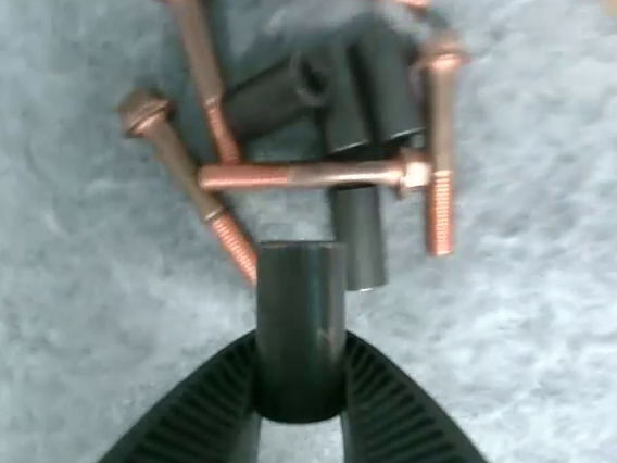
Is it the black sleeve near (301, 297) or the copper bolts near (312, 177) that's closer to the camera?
That's the black sleeve.
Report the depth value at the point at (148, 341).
About 17.8 centimetres.
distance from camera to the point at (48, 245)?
Roughly 17.6 centimetres.
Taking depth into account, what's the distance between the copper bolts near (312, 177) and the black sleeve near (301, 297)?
That's roughly 6.7 centimetres.
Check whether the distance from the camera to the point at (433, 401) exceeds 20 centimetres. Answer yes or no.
no
